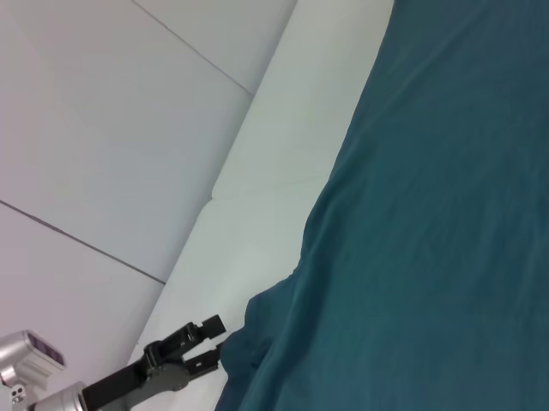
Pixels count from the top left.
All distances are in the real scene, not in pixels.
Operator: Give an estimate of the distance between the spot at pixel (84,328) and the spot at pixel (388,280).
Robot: 20.8 in
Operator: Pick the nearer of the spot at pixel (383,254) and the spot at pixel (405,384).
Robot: the spot at pixel (405,384)
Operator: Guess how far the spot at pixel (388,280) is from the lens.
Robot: 17.8 in
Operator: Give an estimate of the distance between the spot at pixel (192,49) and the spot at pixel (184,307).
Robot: 17.6 in
